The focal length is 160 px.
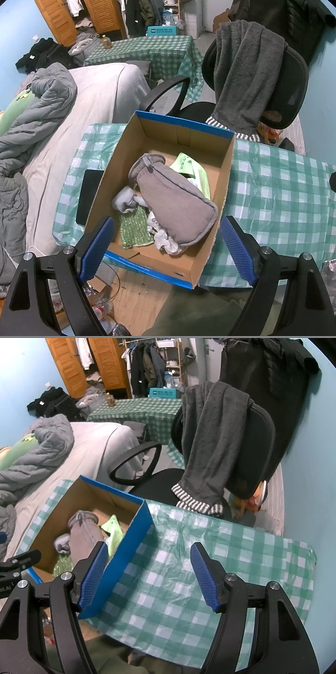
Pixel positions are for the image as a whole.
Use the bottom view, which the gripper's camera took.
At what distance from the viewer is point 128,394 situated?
186.4 centimetres

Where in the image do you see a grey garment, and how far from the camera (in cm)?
[210, 441], 56.1 cm

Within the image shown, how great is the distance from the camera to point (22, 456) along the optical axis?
778 mm

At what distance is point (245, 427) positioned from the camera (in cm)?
44.9

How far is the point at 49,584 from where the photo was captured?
66 millimetres

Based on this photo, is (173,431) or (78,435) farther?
(78,435)

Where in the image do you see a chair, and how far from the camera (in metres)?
(257, 452), 0.443 metres

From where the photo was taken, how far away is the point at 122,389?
71.46 inches

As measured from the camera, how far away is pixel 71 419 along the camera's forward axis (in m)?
1.486

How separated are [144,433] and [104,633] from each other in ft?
5.143

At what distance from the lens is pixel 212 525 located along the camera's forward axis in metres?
0.406

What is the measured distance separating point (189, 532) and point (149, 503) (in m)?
0.140

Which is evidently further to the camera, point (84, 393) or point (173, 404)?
point (84, 393)

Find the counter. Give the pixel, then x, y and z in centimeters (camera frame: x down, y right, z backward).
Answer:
(182,596), at (20.8, 3.8, -32.4)

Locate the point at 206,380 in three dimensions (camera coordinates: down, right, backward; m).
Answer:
(-2.066, 0.714, -1.973)

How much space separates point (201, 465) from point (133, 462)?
804 millimetres

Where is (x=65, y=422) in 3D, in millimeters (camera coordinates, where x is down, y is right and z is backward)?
(-750, -893, -1060)

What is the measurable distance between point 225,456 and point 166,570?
44.4 centimetres

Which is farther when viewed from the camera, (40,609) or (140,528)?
(140,528)

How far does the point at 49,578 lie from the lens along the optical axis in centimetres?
31.1
